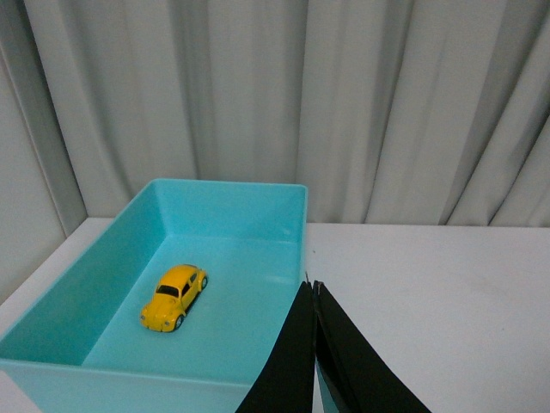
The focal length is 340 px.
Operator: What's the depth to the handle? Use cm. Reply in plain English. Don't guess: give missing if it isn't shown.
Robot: missing
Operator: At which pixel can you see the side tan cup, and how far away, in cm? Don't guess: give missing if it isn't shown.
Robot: missing
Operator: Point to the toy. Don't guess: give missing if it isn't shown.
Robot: (174, 295)
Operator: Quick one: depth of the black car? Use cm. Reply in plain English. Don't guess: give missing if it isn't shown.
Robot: missing
